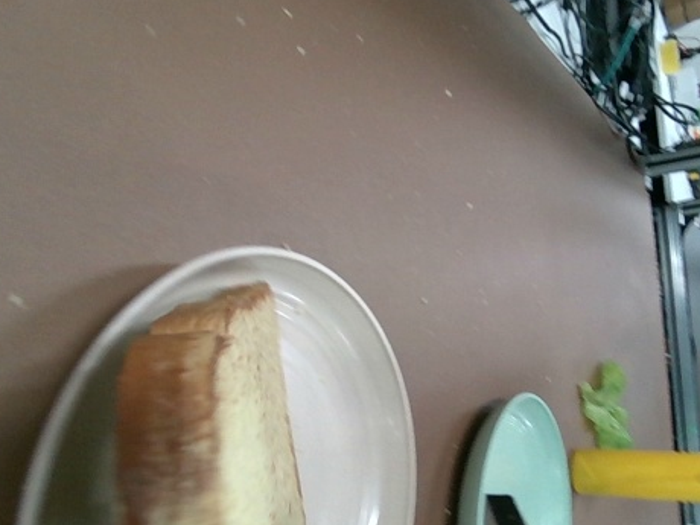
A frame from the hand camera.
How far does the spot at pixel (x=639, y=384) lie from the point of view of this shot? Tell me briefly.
Approximately 1015 millimetres.
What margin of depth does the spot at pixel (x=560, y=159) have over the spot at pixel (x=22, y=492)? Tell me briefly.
Depth difference is 551 millimetres.
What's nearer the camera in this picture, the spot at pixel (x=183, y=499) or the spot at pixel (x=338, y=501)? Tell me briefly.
Pretty sure it's the spot at pixel (x=183, y=499).
